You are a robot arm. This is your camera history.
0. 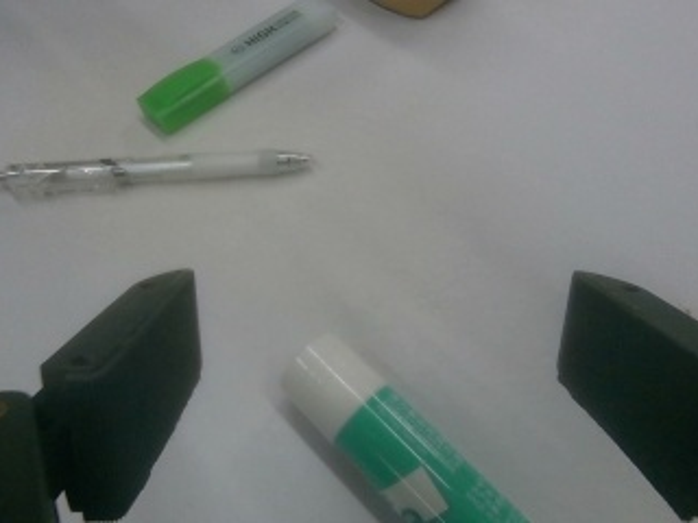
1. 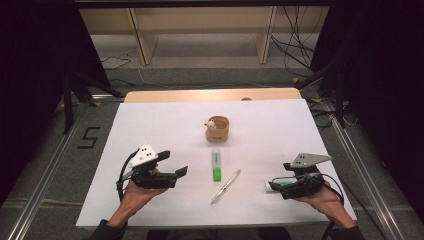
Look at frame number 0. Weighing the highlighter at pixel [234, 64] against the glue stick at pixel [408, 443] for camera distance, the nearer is the glue stick.
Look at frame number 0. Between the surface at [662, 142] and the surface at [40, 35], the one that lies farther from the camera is the surface at [40, 35].
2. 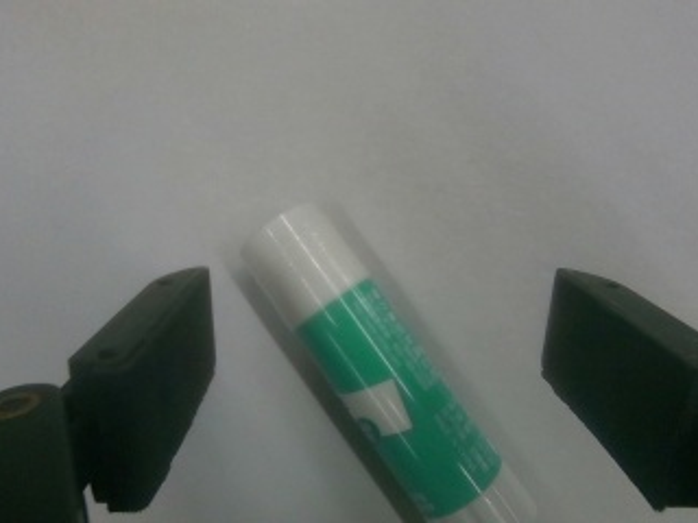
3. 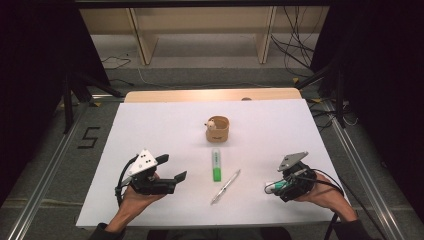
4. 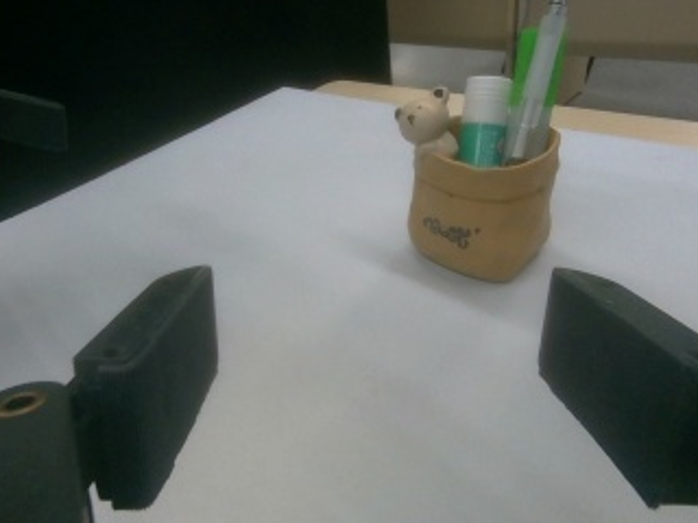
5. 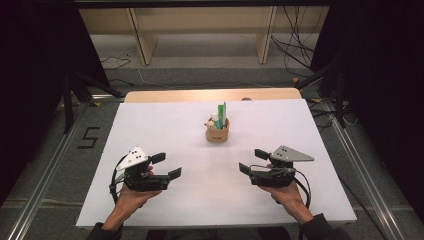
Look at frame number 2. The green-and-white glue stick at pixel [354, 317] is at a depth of 117 millimetres.
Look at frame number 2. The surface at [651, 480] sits 74 millimetres from the camera.
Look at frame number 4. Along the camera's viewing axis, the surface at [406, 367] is 247 millimetres out.
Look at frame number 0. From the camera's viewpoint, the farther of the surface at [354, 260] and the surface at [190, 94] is the surface at [190, 94].
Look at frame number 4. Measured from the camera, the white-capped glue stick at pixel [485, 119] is 267 millimetres away.
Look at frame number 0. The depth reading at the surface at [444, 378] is 171 millimetres.
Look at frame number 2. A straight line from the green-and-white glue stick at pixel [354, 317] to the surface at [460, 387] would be 49 millimetres long.
